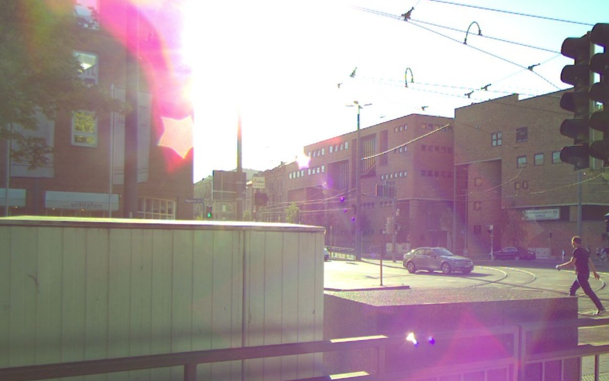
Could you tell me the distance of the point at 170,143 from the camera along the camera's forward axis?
2845cm

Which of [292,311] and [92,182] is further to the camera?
[92,182]

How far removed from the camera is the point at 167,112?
28515 millimetres

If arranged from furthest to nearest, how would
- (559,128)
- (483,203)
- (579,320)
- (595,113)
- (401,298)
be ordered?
(483,203)
(401,298)
(579,320)
(559,128)
(595,113)

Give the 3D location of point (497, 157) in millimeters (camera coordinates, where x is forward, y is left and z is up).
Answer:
(71603, -27532, 4529)

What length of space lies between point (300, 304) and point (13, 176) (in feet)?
62.1

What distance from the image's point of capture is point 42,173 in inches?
866

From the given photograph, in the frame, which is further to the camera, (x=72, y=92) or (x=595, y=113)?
(x=72, y=92)

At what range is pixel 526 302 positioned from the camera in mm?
12382

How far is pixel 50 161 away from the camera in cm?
2632

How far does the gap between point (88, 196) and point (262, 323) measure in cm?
1950

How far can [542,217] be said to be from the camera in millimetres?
62784

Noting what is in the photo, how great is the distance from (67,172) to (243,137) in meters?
10.6

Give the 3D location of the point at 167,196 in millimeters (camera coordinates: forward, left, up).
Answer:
(30502, 7633, -379)

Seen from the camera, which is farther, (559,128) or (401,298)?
(401,298)

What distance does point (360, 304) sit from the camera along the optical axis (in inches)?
495

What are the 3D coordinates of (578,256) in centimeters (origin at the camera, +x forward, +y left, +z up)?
(1126, -633, -146)

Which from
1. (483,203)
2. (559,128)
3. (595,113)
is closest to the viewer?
(595,113)

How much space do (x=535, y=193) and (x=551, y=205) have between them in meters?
2.83

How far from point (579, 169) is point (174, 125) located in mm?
25597

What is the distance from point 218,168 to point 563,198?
46093 millimetres

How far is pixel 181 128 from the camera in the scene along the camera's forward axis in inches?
1132

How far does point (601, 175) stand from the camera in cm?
502
